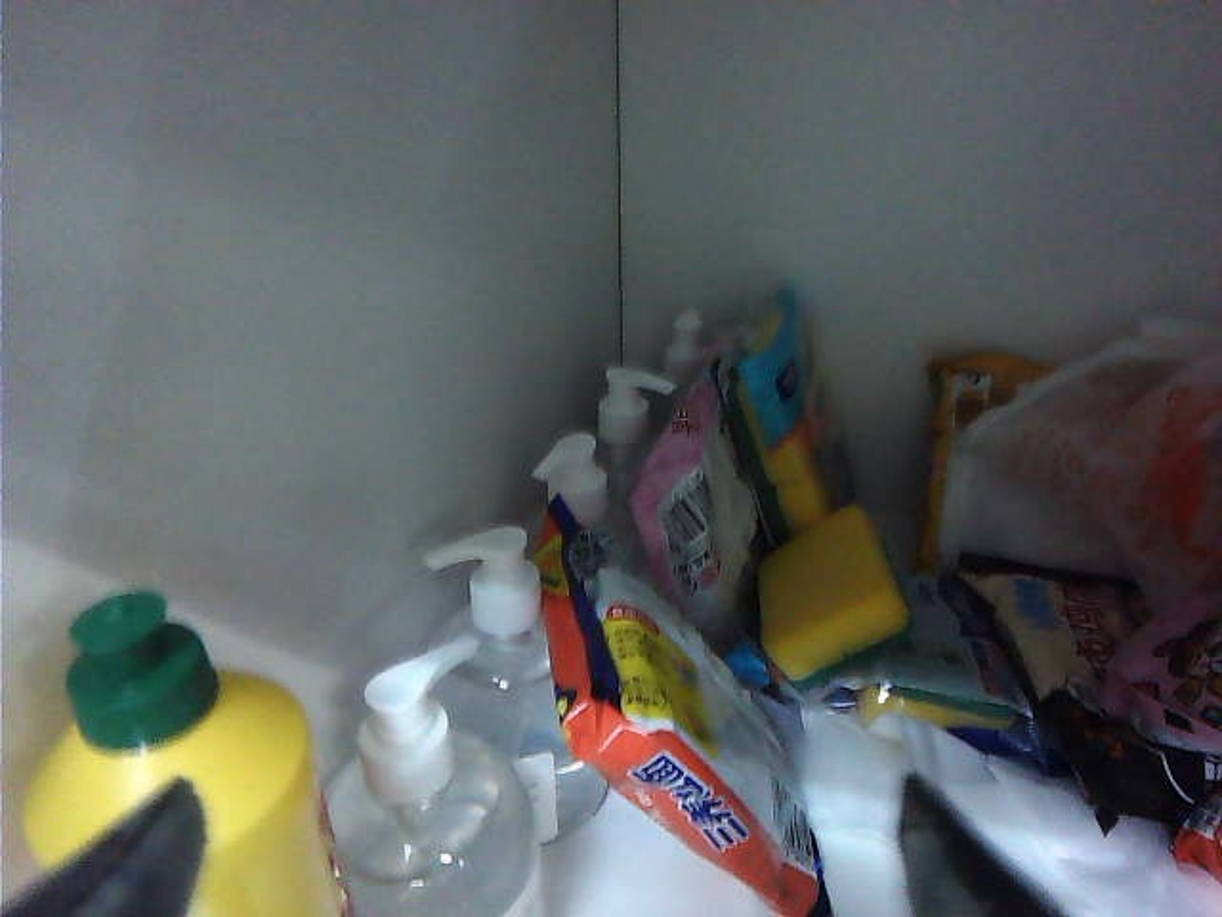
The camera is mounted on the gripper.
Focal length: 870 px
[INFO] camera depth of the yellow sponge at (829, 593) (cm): 45
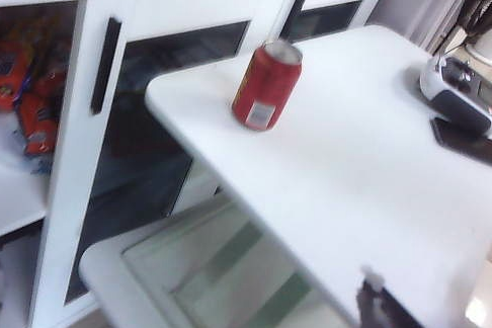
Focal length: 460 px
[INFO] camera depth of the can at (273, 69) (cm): 55
